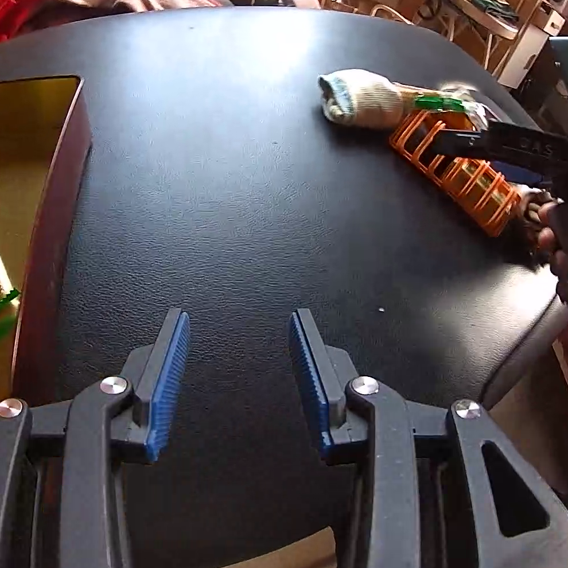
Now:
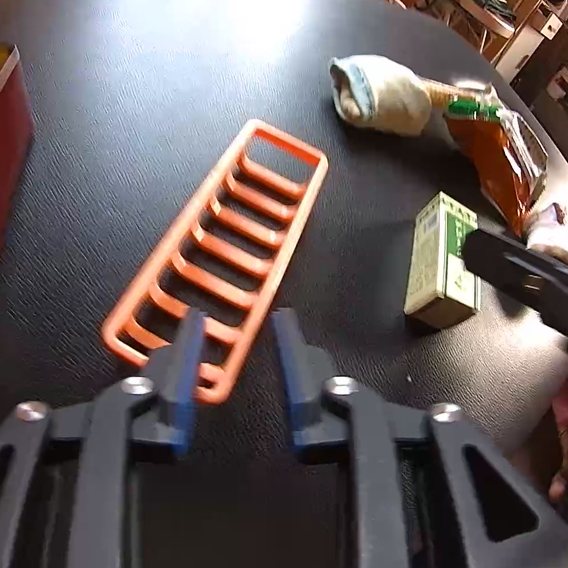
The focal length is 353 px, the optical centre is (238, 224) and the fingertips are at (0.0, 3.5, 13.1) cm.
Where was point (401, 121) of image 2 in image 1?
[377, 118]
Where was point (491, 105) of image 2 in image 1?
[457, 99]
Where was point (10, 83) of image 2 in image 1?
[77, 106]
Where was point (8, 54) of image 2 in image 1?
[77, 83]
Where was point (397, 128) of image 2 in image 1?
[374, 123]
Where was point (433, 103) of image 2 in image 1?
[404, 101]
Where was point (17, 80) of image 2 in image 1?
[84, 104]
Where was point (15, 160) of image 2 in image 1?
[79, 168]
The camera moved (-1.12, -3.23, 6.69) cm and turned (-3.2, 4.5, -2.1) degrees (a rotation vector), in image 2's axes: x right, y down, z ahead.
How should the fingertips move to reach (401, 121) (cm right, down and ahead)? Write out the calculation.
Same point in image 1: (377, 118)
Lens distortion: large, but it has little effect on this depth
Without the rotation = (377, 118) rotated by (3.2, -4.5, 2.1) degrees = (352, 104)
Disparity in x = 352 - 401 = -49 px
Pixels from centre = 352 - 238 = 114 px
Depth = (focal length * move right - pixels from centre * move ahead) / disparity = (353 * (-1.12) - 114 * 6.69) / (-49) = (-395.36 - 762.66) / (-49) = -1158.02 / (-49) = 23.6 cm
Right of the camera ≈ 12.1 cm
Down from the camera ≈ -7.7 cm
From the fingertips = (right, down, depth) - fingertips = (12.1, -7.7, 23.6) - (0.0, 3.5, 13.1) = (12.1, -11.2, 10.5) cm
Between the fingers? no
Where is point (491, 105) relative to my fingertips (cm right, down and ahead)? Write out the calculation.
Same point in image 1: (457, 99)
Lens distortion: too large to triangulate
Estimated depth ≈ 21.7 cm
Right of the camera ≈ 20.3 cm
Down from the camera ≈ -9.5 cm
From the fingertips = (right, down, depth) - fingertips = (20.3, -9.5, 21.7) - (0.0, 3.5, 13.1) = (20.3, -13.0, 8.6) cm
Between the fingers? no
